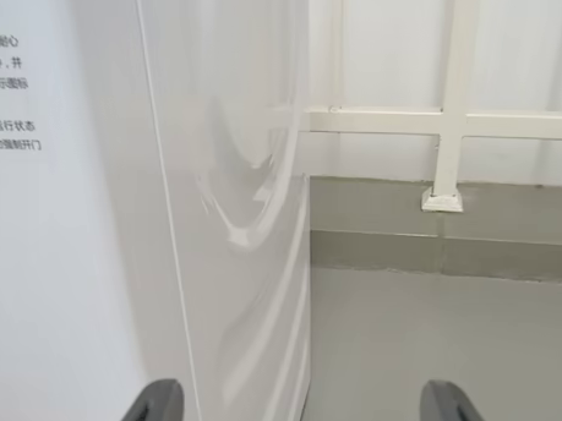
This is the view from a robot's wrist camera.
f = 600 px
**Question:** Of the point at [202, 356] and the point at [151, 312], is the latter farther from the camera? Format: JSON
**Answer:** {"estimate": false}

**Question:** Could you estimate how far the point at [457, 135] is from the camera? Measure in millimetres. Format: JSON
**Answer:** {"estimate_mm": 1153}

**Question:** Depth comparison between the point at [476, 32] and the point at [173, 338]: which is farther? Format: JSON
**Answer:** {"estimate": "point at [476, 32]"}

**Question:** distance from camera to the point at [393, 137]? Measure in millimetres. Format: JSON
**Answer:** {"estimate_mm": 1267}

